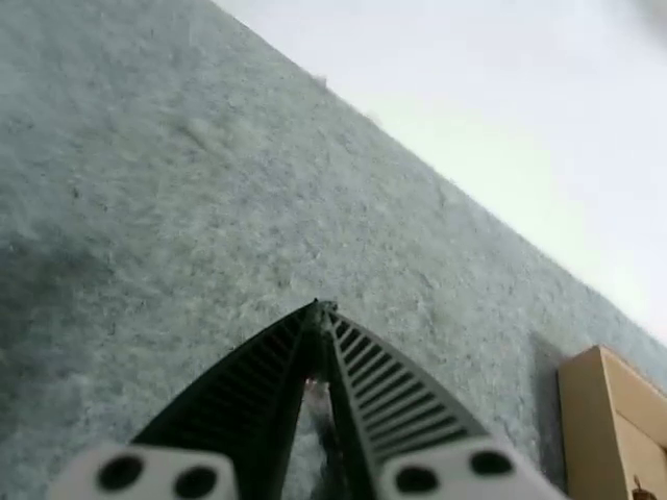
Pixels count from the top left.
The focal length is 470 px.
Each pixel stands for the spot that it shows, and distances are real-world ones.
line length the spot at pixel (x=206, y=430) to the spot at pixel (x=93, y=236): 15.7 cm
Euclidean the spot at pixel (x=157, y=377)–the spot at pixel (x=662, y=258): 50.7 cm
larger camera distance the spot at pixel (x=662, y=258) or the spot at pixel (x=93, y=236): The spot at pixel (x=662, y=258)
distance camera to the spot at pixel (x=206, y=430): 8.6 cm
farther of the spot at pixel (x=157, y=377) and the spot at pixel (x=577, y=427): The spot at pixel (x=577, y=427)
